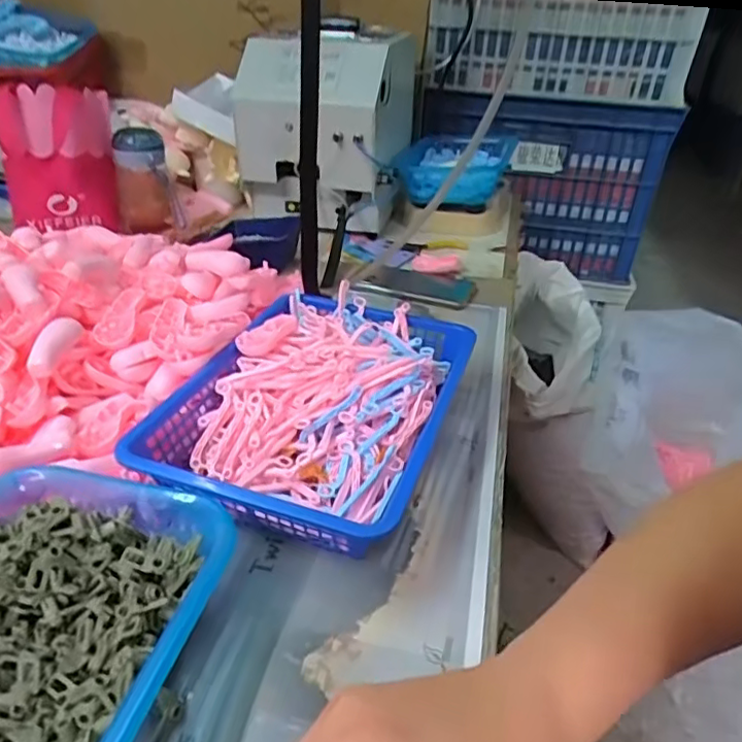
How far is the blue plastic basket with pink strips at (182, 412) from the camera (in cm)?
52.4
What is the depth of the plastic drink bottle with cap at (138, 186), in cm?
86.1
